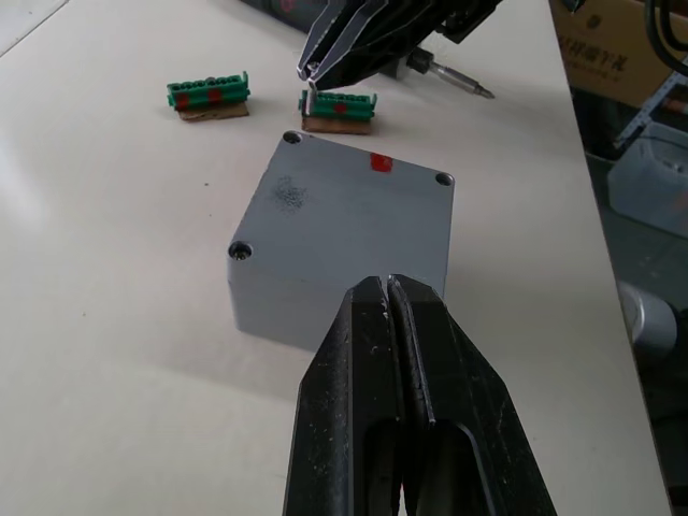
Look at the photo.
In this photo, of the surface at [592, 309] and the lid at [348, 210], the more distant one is the surface at [592, 309].
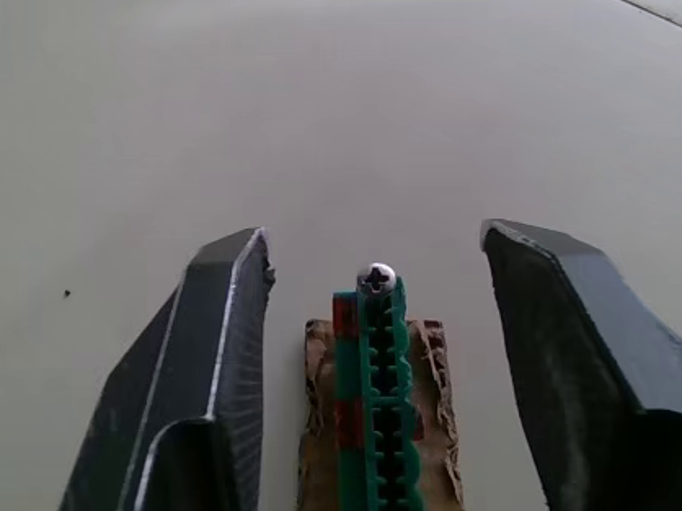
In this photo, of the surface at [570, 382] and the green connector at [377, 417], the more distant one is the green connector at [377, 417].
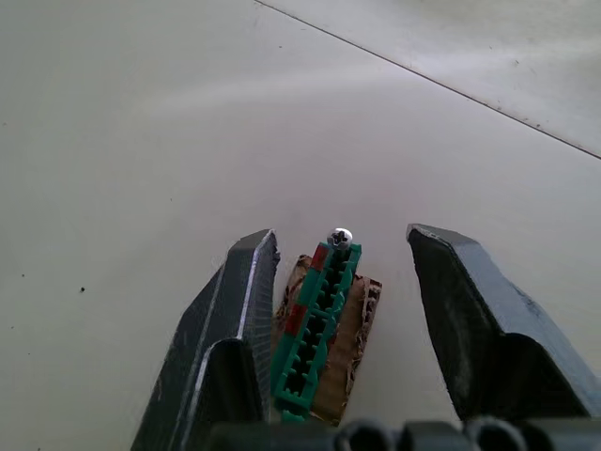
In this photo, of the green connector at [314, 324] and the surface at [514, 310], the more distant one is the green connector at [314, 324].
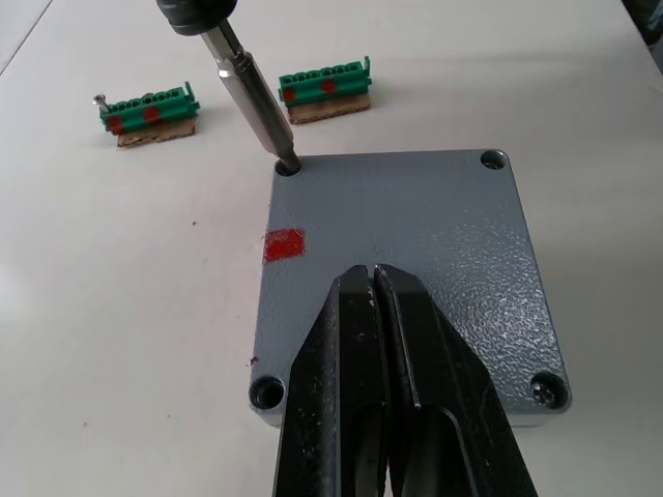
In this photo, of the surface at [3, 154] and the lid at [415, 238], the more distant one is the surface at [3, 154].
